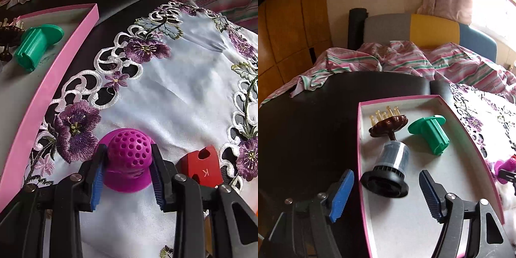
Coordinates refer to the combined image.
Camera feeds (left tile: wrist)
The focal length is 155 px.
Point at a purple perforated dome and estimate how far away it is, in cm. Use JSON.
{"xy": [128, 161], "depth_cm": 9.4}
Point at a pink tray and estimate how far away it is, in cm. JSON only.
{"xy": [50, 92], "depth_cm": 14.6}
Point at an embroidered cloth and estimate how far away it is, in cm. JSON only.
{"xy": [194, 81], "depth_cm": 17.4}
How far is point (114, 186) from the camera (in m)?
0.11
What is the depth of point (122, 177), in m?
0.11
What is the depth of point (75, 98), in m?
0.16
